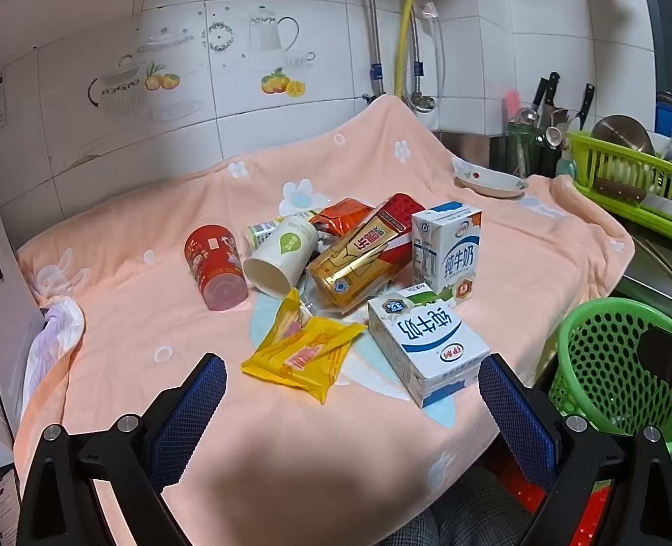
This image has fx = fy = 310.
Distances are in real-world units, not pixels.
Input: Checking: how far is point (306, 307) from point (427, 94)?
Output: approx. 741 mm
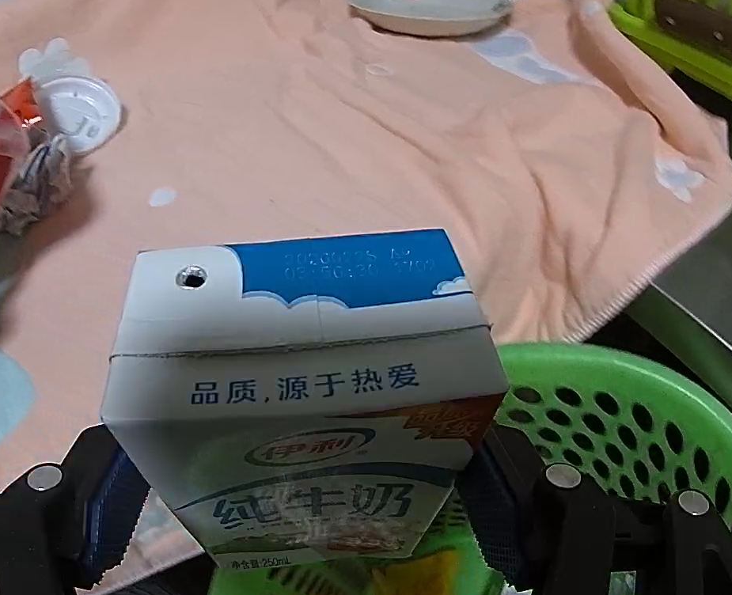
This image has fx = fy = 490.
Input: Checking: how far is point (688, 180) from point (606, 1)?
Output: approx. 207 mm
